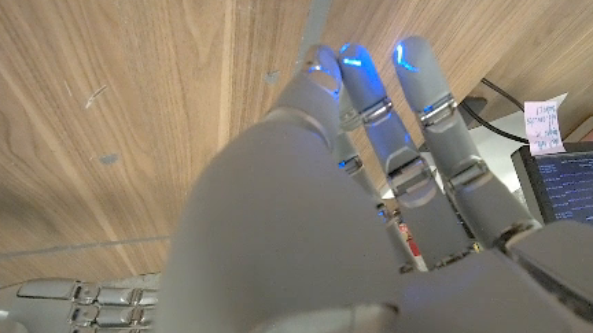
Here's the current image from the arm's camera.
The spot at column 94, row 244 or the spot at column 39, row 73, farther from camera?
=> spot at column 94, row 244
The spot at column 286, row 21 or the spot at column 50, row 170, farther from camera?
=> spot at column 50, row 170
The spot at column 446, row 14 or the spot at column 235, row 130, farther from camera?
=> spot at column 235, row 130
What distance separates the spot at column 37, row 325 from the camera, in centimeters? Leave out the unit.
=> 34.1
Can you estimate how far the spot at column 94, row 244 is from the spot at column 286, row 21, in centimeters? Leave out the unit.
=> 54.1
